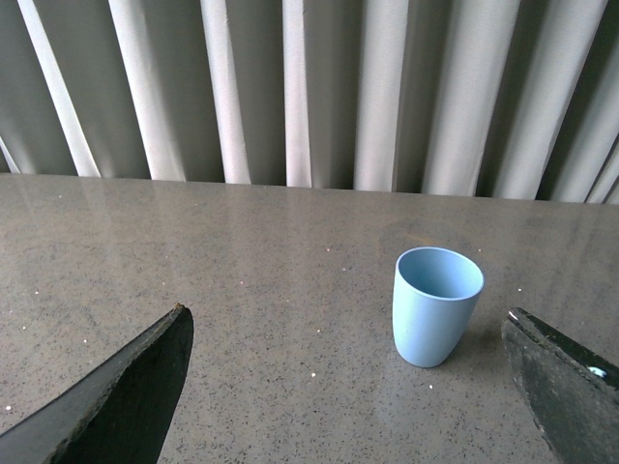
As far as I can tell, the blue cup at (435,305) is 32.4 cm from the camera.
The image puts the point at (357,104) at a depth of 67.2 cm.
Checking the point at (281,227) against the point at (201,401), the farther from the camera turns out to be the point at (281,227).
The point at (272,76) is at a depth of 65.2 cm.
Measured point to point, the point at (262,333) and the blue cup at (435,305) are 19.0 cm apart.
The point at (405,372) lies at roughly 37.8 cm from the camera.
